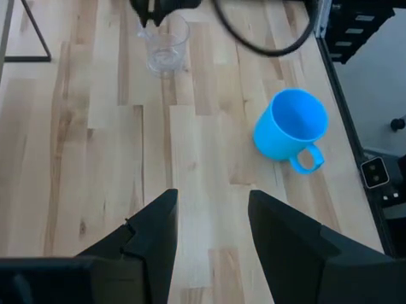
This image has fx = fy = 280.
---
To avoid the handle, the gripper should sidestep left.
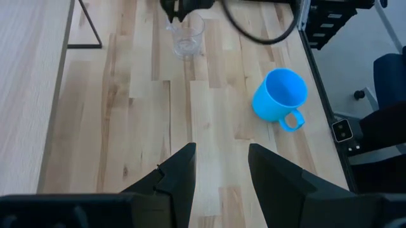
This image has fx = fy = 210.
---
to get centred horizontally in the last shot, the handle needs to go left.
